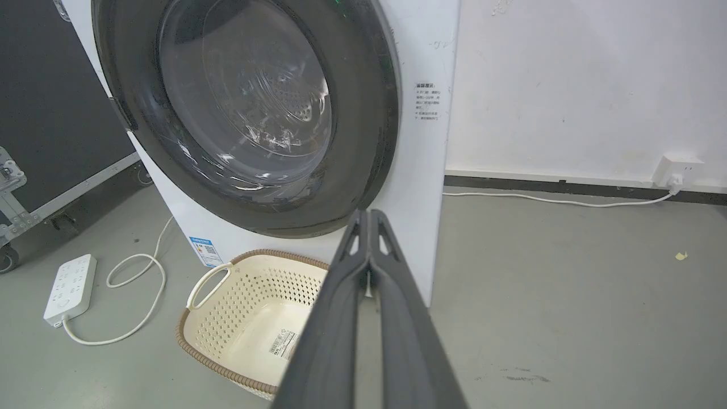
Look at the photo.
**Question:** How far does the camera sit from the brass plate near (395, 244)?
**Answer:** This photo doesn't show any brass plate.

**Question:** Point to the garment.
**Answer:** I can't see the garment here.

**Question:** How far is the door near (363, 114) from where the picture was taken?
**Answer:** 352 millimetres.

